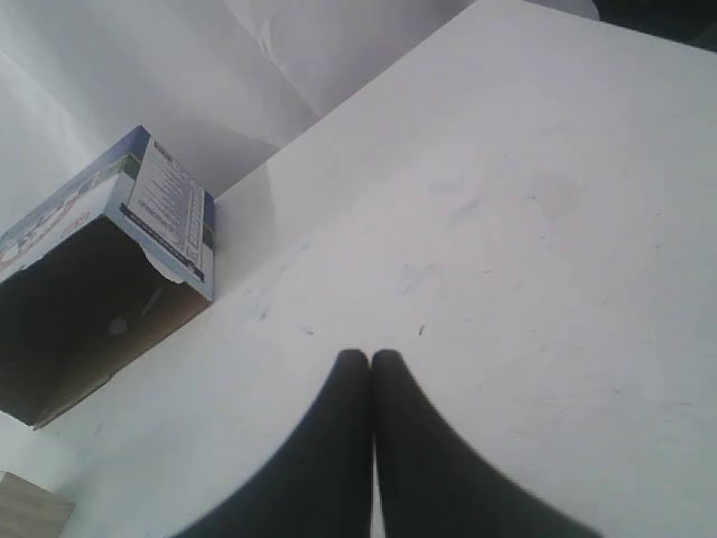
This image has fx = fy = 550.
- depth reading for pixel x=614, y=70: 0.437 metres
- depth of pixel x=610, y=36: 0.474 metres
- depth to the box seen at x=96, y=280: 0.654 metres
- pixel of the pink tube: can't see any pink tube
